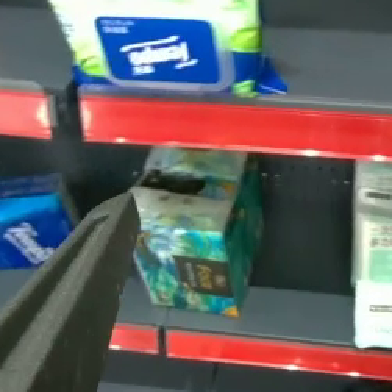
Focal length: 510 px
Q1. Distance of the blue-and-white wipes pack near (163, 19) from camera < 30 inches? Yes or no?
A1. yes

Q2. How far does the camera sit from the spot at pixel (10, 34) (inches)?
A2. ~21.8 inches

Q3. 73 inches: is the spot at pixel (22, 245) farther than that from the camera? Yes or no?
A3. no

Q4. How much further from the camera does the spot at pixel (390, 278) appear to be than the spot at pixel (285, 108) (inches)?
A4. ~9.2 inches

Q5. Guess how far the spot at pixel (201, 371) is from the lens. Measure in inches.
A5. ~41.9 inches

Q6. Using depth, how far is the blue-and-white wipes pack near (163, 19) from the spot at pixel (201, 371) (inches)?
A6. ~32.5 inches

